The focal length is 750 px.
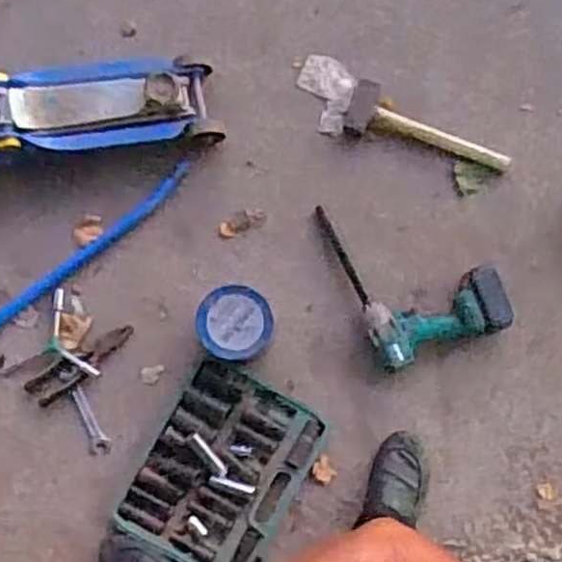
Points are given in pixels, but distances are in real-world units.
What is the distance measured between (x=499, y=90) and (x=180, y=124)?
1.861 ft

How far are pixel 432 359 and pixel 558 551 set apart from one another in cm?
39.8

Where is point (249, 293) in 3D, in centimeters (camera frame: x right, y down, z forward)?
(-4.8, 2.3, 122.5)

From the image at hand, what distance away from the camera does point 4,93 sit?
1.237 metres

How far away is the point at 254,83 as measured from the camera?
1.347m

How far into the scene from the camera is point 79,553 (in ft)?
4.078

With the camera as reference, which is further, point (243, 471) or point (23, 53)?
point (23, 53)

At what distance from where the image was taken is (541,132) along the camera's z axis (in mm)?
1327

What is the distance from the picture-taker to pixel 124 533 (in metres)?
1.232

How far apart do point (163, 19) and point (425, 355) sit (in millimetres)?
734

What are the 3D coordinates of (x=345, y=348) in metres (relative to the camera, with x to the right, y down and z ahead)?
(0.113, 0.118, 1.287)

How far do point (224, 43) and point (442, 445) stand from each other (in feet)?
2.596

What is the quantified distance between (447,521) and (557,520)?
197mm

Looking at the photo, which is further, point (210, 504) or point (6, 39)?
point (6, 39)

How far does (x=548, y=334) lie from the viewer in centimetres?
128.7

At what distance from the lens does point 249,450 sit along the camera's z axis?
4.031 feet

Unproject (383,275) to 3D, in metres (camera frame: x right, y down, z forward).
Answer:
(0.180, -0.009, 1.304)

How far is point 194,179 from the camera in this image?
1315 mm

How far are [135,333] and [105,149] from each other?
302 mm

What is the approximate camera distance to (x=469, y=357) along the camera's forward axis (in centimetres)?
127.6
